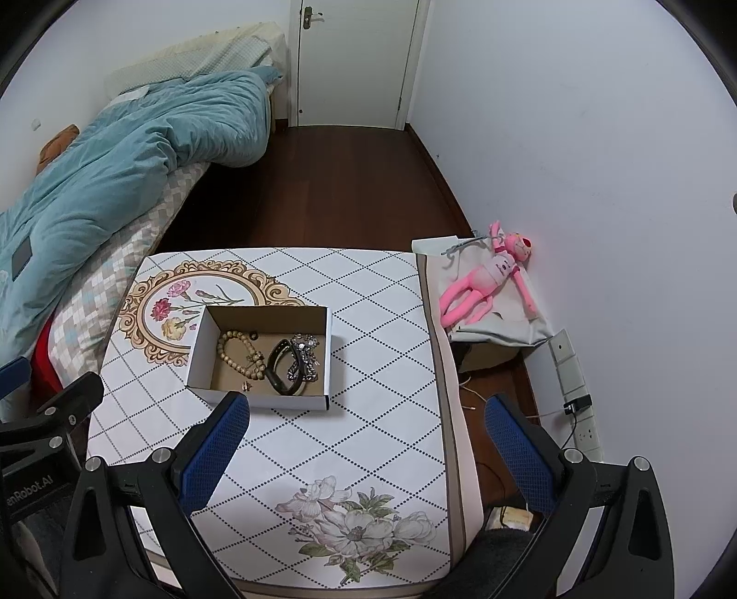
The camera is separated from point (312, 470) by 0.311 m.
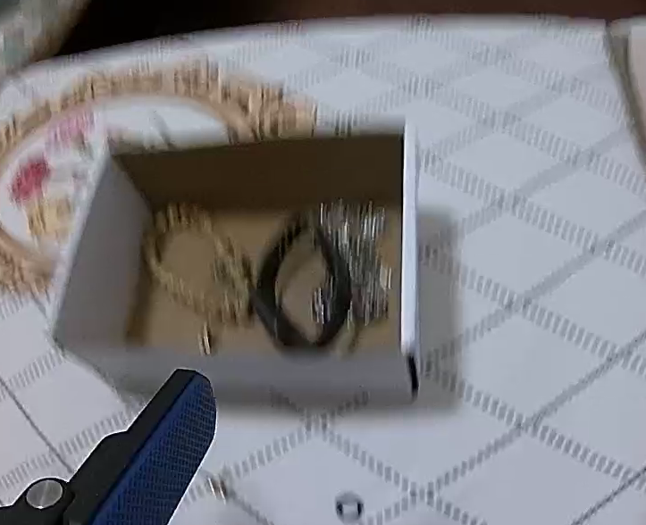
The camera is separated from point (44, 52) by 0.585 m.
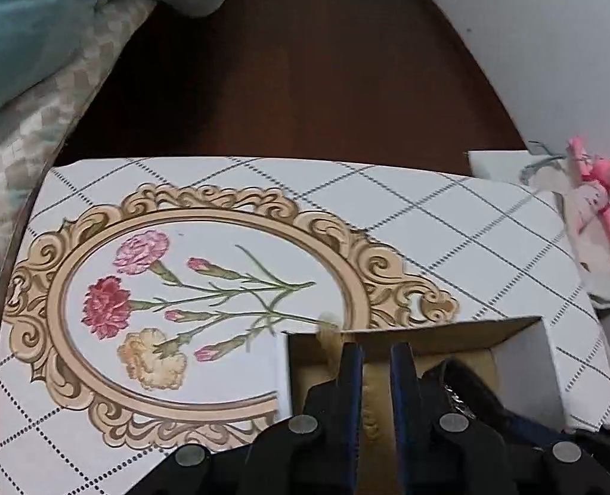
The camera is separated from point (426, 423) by 0.074 m.
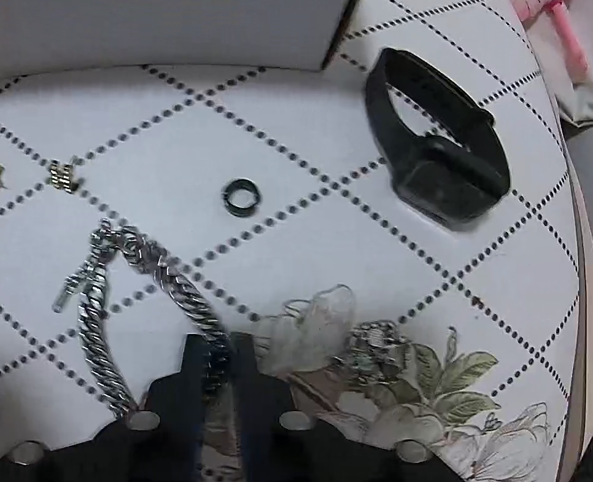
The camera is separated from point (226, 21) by 0.115 m.
